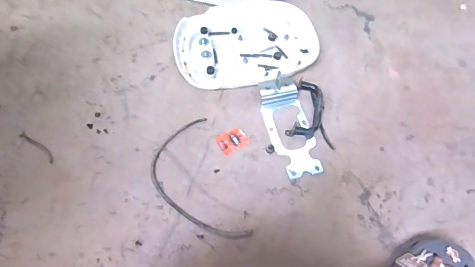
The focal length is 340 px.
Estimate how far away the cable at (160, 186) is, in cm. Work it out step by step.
Edge pixels: (188, 122), (237, 240)
Real size ≈ 27.6 cm
Apparent size = sqrt((237 - 188)^2 + (240 - 122)^2) = 128 px
Distance = focal length * real size / apparent size = 340 * 27.6 / 128 = 73.3 cm
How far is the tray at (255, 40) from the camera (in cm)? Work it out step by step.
Edge pixels: (173, 53), (317, 34)
Real size ≈ 38.4 cm
Apparent size = sqrt((317 - 173)^2 + (53 - 34)^2) = 145 px
Distance = focal length * real size / apparent size = 340 * 38.4 / 145 = 90.0 cm
